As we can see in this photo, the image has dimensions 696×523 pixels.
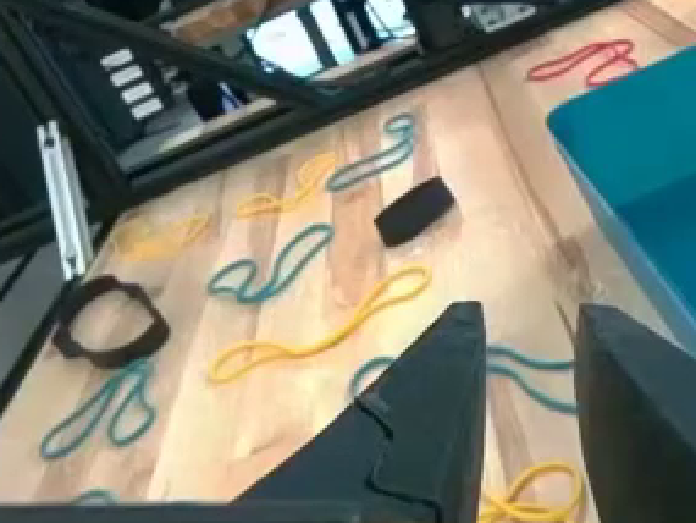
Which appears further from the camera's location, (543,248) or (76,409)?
(76,409)

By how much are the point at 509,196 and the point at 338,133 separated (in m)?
0.284

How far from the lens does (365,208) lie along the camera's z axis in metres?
0.581

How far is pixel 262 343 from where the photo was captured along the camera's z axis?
48.7 centimetres

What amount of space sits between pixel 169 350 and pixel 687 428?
1.621ft

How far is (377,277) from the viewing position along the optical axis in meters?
0.490

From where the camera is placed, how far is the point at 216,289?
580mm

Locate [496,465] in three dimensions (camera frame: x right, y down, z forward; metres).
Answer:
(0.061, 0.082, 0.320)

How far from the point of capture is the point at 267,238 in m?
0.618

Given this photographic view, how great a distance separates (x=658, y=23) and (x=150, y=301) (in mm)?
456

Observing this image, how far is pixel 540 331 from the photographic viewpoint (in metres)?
0.374

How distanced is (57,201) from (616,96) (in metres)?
0.556

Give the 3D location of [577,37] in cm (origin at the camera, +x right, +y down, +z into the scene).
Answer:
(20.2, -19.7, 67.0)

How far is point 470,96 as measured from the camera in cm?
67.6

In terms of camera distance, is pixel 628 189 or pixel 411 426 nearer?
pixel 411 426

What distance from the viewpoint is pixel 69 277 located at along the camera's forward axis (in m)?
0.733

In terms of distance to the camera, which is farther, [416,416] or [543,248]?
[543,248]

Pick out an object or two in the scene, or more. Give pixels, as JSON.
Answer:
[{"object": "yellow band", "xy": [531, 504]}]
